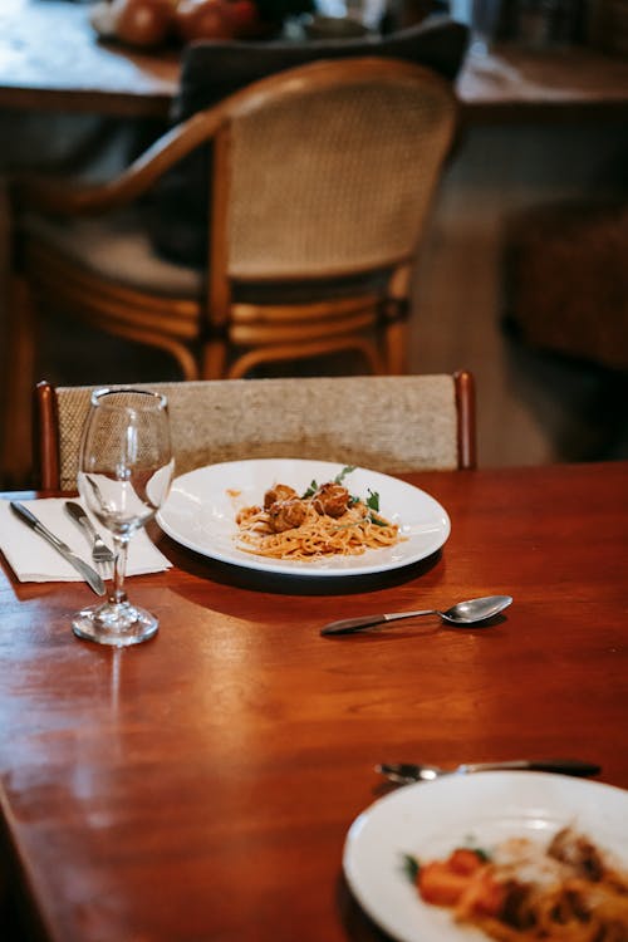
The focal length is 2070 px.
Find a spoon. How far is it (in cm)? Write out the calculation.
Position in the image: (516, 764)
Edges: (376, 771), (599, 766)
Size in pixels = sqrt((599 - 376)^2 + (771 - 766)^2) = 223 px
Actual size ≈ 16.5 cm
Distance from the camera = focal length * actual size / size in pixels = 2070 * 16.5 / 223 = 153.2 cm
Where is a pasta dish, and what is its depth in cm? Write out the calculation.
Position in the image: (314, 523)
Edges: (238, 525), (396, 524)
Size in pixels = sqrt((396 - 238)^2 + (525 - 524)^2) = 158 px
Actual size ≈ 14.3 cm
Distance from the camera = focal length * actual size / size in pixels = 2070 * 14.3 / 158 = 187.3 cm
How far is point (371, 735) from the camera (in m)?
1.584
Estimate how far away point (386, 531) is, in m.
1.893
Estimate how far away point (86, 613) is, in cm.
172.0
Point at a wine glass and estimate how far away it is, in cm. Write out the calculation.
Position in the image: (122, 498)
Edges: (114, 643), (129, 389)
Size in pixels = sqrt((129 - 114)^2 + (643 - 389)^2) = 254 px
Actual size ≈ 20.8 cm
Distance from the camera = focal length * actual size / size in pixels = 2070 * 20.8 / 254 = 169.5 cm
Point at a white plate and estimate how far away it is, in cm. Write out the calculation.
Position in the image: (250, 479)
Edges: (167, 504), (449, 526)
Size in pixels = sqrt((449 - 167)^2 + (526 - 504)^2) = 283 px
Actual size ≈ 26.4 cm
Distance from the camera = focal length * actual size / size in pixels = 2070 * 26.4 / 283 = 193.1 cm
